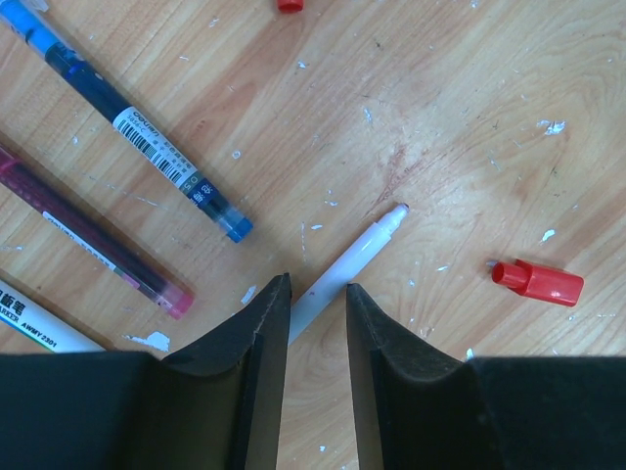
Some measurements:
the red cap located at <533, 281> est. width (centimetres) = 1.3
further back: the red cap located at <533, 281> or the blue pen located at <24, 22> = red cap
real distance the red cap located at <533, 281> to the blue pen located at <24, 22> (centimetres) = 19.6
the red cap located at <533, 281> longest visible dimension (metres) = 0.035
